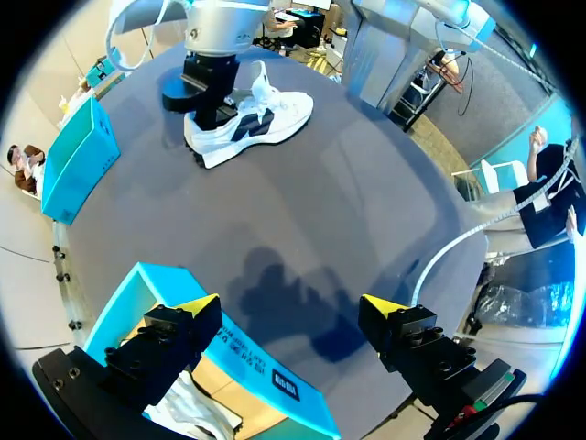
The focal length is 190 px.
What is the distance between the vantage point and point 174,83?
0.626ft

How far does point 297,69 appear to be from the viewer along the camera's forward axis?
49.0 cm

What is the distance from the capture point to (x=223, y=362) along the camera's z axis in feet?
0.560

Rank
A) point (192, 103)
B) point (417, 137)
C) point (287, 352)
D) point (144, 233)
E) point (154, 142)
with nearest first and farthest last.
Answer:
point (192, 103) < point (287, 352) < point (144, 233) < point (154, 142) < point (417, 137)

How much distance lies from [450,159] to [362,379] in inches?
87.84

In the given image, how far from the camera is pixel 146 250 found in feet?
1.039

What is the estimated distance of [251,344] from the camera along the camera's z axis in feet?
0.912

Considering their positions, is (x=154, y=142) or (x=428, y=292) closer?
(x=428, y=292)

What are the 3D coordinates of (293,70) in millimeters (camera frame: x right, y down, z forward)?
(7, -507, 487)

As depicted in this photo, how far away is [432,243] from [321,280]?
0.293 metres

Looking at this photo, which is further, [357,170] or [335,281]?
[357,170]

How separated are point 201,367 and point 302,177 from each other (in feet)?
1.414

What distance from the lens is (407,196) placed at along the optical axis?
0.397 m

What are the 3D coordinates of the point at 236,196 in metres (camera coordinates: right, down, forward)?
(-0.105, -0.054, 0.362)

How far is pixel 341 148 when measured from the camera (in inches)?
16.20

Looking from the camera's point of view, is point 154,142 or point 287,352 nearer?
point 287,352

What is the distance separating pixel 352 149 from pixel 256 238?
0.294 m

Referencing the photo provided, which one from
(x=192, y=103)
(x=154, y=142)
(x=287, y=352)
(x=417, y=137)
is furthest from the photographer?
(x=417, y=137)

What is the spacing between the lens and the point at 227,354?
0.194 meters

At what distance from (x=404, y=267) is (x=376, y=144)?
303 mm

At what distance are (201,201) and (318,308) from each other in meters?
0.300

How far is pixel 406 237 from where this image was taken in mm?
370

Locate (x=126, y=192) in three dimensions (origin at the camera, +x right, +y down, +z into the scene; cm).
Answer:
(-40.3, -8.0, 34.2)
